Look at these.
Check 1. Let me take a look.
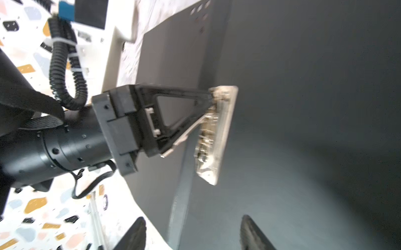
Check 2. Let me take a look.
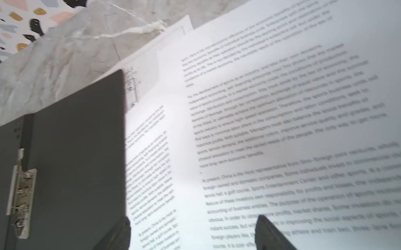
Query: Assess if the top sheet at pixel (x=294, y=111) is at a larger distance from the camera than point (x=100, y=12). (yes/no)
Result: No.
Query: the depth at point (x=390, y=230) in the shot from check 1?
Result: 91 millimeters.
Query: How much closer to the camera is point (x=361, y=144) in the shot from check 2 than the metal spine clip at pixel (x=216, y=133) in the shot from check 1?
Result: 60 millimeters.
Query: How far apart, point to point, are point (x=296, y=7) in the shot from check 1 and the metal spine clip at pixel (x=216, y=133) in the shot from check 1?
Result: 121 millimeters.
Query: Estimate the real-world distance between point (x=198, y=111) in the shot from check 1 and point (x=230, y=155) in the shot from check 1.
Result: 54 millimeters.
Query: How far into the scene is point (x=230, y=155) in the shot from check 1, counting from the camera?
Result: 168 millimeters.
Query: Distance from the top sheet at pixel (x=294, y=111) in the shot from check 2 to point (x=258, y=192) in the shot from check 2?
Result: 69 millimeters.
